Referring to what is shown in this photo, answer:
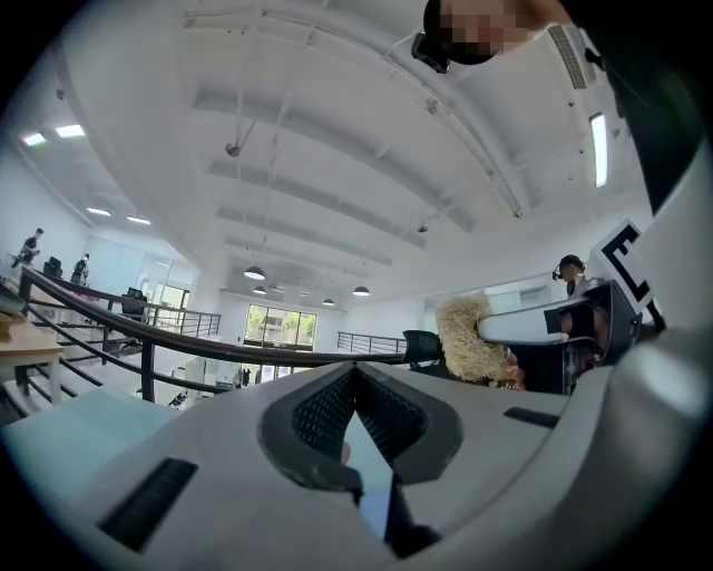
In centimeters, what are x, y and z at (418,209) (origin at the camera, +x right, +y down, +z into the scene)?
(141.5, -147.2, 329.4)

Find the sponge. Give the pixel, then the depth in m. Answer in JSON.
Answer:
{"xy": [472, 340], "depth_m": 0.128}

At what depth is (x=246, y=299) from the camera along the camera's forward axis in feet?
19.009

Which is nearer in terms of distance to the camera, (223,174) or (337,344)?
(223,174)

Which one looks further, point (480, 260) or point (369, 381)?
point (480, 260)

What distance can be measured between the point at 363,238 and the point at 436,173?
8.285 ft

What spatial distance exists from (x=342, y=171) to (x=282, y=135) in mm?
1148

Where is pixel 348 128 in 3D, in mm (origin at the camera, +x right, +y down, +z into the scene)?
(-56, -2073, 1866)

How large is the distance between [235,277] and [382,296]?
550.5cm

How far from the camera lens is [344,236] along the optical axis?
457.2cm

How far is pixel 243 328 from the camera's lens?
5.494 meters

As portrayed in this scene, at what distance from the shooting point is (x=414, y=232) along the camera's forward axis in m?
4.173

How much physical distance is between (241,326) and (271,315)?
1225 mm

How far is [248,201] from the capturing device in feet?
10.640

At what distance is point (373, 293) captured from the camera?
6311mm

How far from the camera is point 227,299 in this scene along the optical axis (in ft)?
17.922

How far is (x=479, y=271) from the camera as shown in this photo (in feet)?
10.348

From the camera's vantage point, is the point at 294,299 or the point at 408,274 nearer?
the point at 408,274
